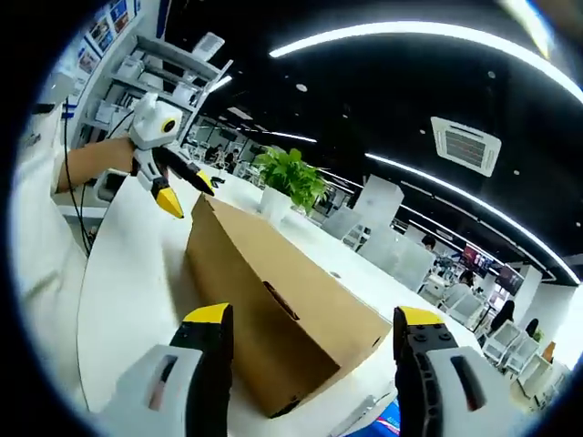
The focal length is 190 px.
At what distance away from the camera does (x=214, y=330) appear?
0.075 metres

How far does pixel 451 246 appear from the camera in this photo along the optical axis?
13.643 feet

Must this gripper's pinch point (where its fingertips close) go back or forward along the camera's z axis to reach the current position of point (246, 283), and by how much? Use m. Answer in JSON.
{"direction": "forward", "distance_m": 0.027}

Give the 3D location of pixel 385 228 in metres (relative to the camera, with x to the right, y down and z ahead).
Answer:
(0.522, 0.050, 1.200)

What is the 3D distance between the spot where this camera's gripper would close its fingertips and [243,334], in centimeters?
8.3

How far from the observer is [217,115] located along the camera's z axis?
4.506m

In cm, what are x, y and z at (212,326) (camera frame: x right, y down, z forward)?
(-4.8, 5.4, 7.9)

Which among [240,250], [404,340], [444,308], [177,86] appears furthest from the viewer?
[444,308]

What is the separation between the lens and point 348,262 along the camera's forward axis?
32.93 inches

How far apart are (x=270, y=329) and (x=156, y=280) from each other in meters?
0.177

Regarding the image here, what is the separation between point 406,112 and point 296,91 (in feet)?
6.857

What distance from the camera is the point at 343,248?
110.8 cm

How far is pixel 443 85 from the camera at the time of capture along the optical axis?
1.285 m

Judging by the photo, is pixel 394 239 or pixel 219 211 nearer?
pixel 219 211

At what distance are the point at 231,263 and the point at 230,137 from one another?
5.660 metres

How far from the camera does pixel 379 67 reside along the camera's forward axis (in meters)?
1.640

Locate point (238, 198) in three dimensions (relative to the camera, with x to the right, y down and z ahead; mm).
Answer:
(-347, -119, 925)

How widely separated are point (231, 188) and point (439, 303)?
2.822m

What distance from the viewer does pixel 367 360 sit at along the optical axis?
0.238m

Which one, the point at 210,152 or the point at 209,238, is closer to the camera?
the point at 209,238

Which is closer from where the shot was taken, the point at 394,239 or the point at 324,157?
the point at 394,239

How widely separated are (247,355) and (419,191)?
5.586 metres

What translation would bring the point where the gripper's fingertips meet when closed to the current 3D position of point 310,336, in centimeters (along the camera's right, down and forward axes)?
(-0.9, 1.7, -2.2)

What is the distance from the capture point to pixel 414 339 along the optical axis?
2.56 inches

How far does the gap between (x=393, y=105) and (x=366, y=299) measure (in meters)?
2.741

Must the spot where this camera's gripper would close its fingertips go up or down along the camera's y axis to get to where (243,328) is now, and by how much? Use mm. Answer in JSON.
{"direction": "down", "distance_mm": 39}

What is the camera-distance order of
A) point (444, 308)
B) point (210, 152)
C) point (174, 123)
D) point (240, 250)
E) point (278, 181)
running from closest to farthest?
point (240, 250) → point (174, 123) → point (278, 181) → point (444, 308) → point (210, 152)
